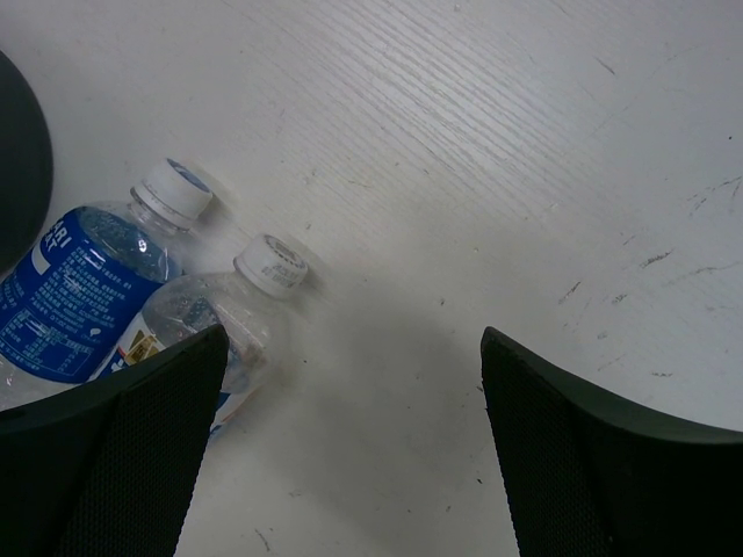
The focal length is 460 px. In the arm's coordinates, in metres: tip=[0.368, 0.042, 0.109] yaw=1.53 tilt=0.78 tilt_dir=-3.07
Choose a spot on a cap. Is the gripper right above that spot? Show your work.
Cap: pixel (267, 261)
Where the gripper would land: (379, 296)
Gap right in the picture: about -0.046 m
Gap up in the picture: about 0.021 m
Picture right, in the arm's axes = (cos(yaw), sin(yaw)) = (cos(1.53), sin(1.53)) = (0.041, 0.999)
Picture up, in the arm's axes = (-sin(yaw), cos(yaw)) = (-0.999, 0.041)
Move = gap right * picture right + gap up * picture up = -0.046 * (0.041, 0.999) + 0.021 * (-0.999, 0.041) = (-0.023, -0.045) m
New position = tip + move = (0.368, 0.042) + (-0.023, -0.045) = (0.345, -0.003) m
Distance to move = sqrt((-0.023)^2 + (-0.045)^2) = 0.051 m
Lined up (within 0.02 m)? 0.051 >= 0.02, so no
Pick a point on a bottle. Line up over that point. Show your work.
Bottle: pixel (240, 298)
Where the gripper would land: (379, 296)
Gap right in the picture: about -0.062 m
Gap up in the picture: about 0.002 m
Picture right, in the arm's axes = (cos(yaw), sin(yaw)) = (cos(1.53), sin(1.53)) = (0.041, 0.999)
Picture up, in the arm's axes = (-sin(yaw), cos(yaw)) = (-0.999, 0.041)
Move = gap right * picture right + gap up * picture up = -0.062 * (0.041, 0.999) + 0.002 * (-0.999, 0.041) = (-0.005, -0.062) m
New position = tip + move = (0.368, 0.042) + (-0.005, -0.062) = (0.363, -0.020) m
Distance to move = sqrt((-0.005)^2 + (-0.062)^2) = 0.062 m
Lined up to begin with (within 0.02 m)? 0.062 >= 0.02, so no
